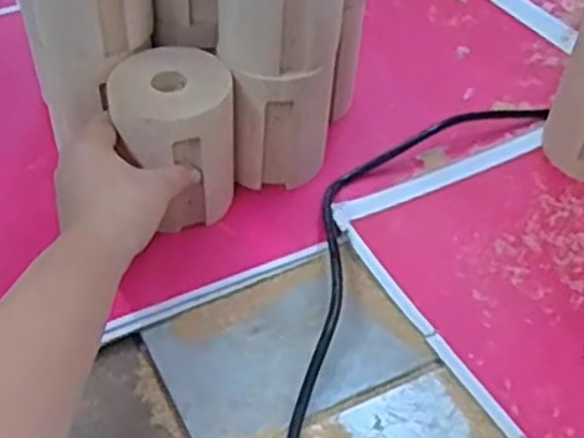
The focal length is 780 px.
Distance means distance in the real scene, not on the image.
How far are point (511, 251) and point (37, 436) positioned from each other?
34.2 cm

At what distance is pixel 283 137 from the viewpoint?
0.533m

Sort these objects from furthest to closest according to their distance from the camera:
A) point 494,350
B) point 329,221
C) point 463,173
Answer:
point 463,173 > point 329,221 > point 494,350

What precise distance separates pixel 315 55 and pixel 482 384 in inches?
8.86

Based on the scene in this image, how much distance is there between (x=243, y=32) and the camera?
48.9 centimetres

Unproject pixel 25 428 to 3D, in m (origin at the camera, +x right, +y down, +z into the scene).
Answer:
(-0.109, 0.086, 0.310)

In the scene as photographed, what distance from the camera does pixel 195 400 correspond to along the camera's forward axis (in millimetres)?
445

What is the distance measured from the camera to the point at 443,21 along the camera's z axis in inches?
28.63

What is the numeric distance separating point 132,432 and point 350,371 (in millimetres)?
132

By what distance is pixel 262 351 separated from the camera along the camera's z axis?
1.555 feet

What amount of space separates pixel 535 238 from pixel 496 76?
0.596ft

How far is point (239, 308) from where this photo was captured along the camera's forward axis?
49.4 cm

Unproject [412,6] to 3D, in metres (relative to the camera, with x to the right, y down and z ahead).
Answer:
(0.112, -0.200, 0.743)

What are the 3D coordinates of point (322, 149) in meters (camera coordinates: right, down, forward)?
(0.023, -0.052, 0.585)

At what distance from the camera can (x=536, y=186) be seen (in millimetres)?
582

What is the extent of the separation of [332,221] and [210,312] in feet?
0.350

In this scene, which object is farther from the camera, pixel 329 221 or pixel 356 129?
pixel 356 129

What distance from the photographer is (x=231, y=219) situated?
54.7cm

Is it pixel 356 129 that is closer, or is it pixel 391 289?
pixel 391 289

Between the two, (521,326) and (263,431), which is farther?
(521,326)

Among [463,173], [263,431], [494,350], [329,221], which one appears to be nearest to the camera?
[263,431]

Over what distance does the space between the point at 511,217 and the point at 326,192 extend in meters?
0.129

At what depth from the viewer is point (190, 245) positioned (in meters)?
0.523
